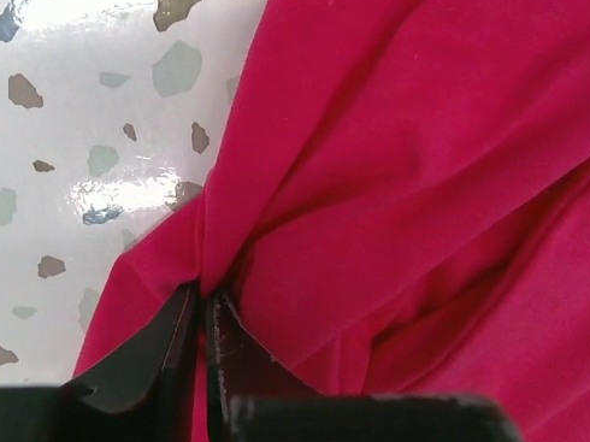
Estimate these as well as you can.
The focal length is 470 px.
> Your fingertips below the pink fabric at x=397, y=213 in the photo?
Yes.
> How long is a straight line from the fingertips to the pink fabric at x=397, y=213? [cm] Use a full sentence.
Measured at the fingertips, my distance to the pink fabric is 6.4 cm.
